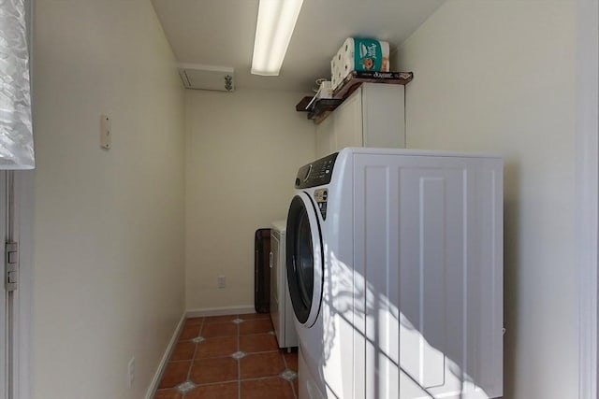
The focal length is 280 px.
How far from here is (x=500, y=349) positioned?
45.1 inches

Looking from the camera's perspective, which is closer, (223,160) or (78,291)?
(78,291)

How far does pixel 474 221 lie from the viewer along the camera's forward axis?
1108mm

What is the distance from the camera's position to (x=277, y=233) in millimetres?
2355

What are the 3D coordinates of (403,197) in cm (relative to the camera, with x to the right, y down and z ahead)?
(39, -1, 104)

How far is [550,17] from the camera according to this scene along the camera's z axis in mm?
1062

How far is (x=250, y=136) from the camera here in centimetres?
294

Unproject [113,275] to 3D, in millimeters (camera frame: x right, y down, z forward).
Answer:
(-788, 322, 1188)

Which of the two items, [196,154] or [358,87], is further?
[196,154]

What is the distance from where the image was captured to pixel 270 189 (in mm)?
2988

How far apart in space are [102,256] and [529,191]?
1.74 metres

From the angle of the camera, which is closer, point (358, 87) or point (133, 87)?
point (133, 87)

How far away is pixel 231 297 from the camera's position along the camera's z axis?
293 centimetres

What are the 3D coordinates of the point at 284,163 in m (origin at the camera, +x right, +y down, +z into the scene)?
(-0.17, -0.38, 3.01)

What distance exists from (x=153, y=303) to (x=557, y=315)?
201 centimetres

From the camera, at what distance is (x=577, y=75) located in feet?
3.18

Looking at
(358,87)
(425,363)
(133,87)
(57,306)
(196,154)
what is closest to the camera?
(57,306)

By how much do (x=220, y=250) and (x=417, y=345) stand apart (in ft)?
7.36

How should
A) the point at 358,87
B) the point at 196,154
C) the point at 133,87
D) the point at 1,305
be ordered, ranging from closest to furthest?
the point at 1,305 → the point at 133,87 → the point at 358,87 → the point at 196,154

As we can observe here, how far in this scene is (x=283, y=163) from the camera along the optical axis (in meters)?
3.01

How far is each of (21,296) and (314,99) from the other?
2.24m

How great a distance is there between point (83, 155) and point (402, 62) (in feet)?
6.61

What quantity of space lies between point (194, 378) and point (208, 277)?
1086 millimetres
